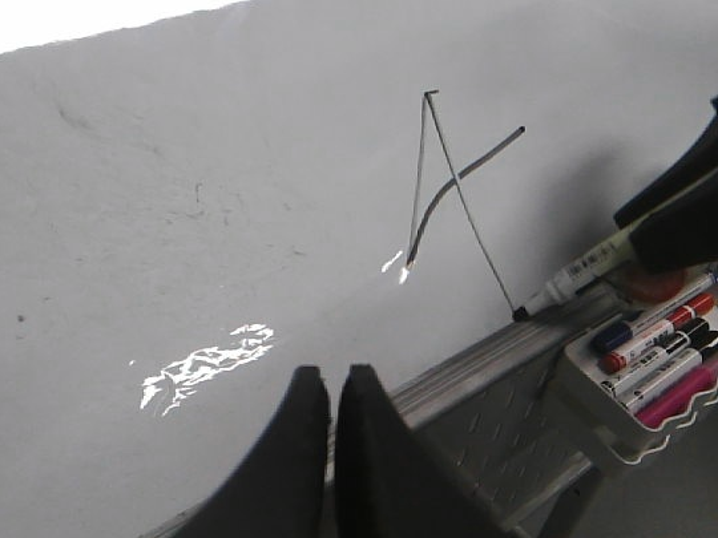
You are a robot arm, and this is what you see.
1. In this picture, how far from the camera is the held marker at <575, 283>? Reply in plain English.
From the look of it, the held marker at <575, 283> is 330 mm from the camera.
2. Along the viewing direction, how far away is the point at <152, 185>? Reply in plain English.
The range from the camera to the point at <152, 185> is 230 mm.
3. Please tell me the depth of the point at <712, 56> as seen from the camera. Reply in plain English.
The point at <712, 56> has a depth from the camera of 416 mm.
